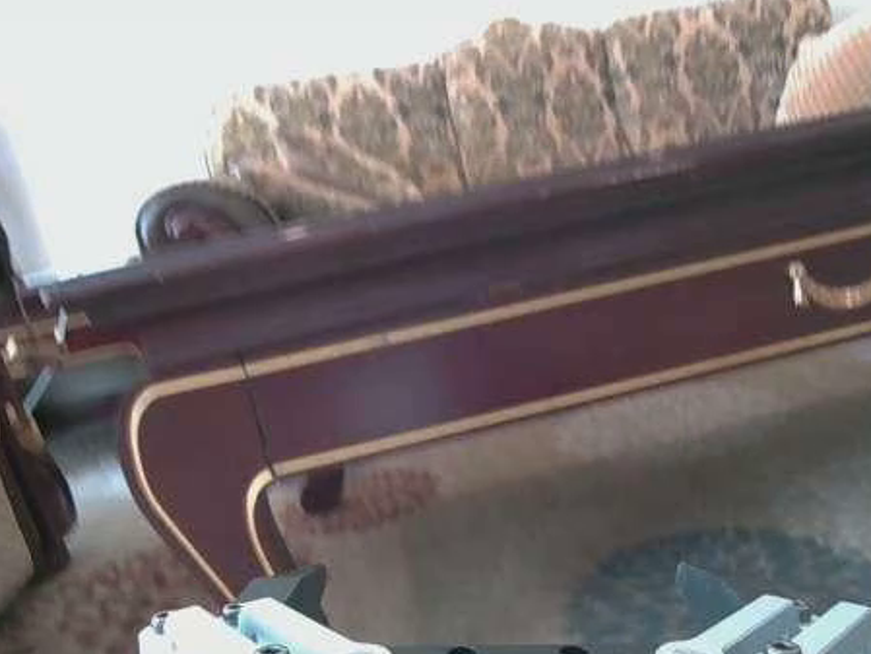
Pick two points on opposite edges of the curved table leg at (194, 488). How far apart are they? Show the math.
Physical span ≈ 11.5 cm
Endpoints: (140, 505), (269, 467)
Span in pixels = √((269 − 140)² + (505 − 467)²) = 134 px
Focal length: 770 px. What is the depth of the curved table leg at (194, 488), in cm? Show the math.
Distance from the camera = focal length × physical span ÷ span in pixels = 770 × 11.5 ÷ 134 = 66.1 cm
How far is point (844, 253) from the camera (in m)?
0.702
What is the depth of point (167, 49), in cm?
247.3
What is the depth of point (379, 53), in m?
2.575
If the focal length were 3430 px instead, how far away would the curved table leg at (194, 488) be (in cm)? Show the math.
Distance from the camera = focal length × physical span ÷ span in pixels = 3430 × 11.5 ÷ 134 = 294.4 cm
